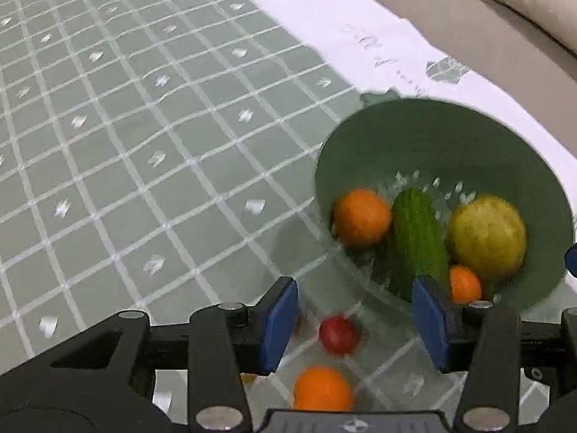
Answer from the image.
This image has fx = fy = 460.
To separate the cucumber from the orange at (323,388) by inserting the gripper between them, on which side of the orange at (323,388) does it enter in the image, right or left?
Right
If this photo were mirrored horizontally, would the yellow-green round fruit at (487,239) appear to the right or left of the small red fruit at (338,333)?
Left
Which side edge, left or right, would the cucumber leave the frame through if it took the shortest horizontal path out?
Right
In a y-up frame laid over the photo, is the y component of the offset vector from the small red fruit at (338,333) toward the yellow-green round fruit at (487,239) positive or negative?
Positive
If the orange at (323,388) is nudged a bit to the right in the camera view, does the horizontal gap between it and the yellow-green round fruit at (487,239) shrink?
Yes
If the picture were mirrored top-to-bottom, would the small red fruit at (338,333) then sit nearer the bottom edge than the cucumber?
No
